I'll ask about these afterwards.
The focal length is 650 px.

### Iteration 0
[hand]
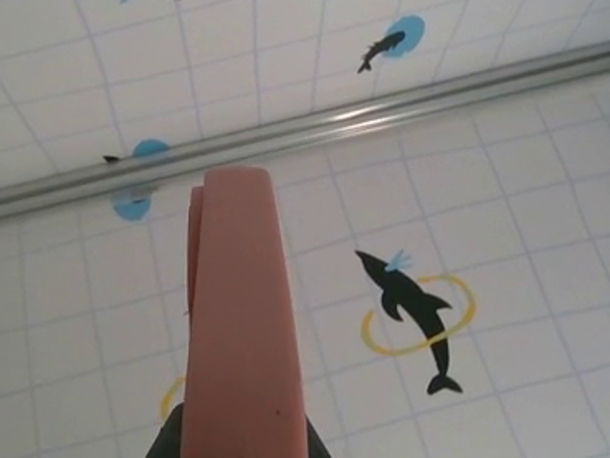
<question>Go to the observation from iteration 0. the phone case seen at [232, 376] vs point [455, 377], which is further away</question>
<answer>point [455, 377]</answer>

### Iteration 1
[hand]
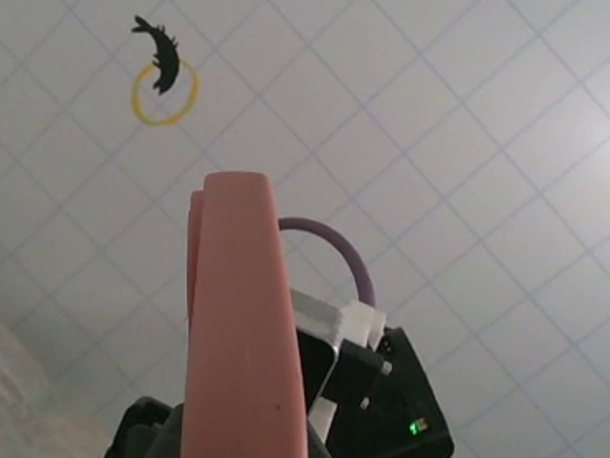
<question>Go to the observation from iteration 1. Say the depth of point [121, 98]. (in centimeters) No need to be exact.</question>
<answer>about 69 cm</answer>
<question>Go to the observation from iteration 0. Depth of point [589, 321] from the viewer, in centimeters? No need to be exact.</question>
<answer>about 77 cm</answer>
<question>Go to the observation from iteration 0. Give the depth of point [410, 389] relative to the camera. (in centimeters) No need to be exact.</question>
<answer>about 73 cm</answer>
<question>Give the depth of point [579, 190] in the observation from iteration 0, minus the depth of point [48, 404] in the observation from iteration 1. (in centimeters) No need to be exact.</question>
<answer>18 cm</answer>
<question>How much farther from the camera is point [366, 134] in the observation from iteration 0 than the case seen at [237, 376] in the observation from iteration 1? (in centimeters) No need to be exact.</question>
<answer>77 cm</answer>
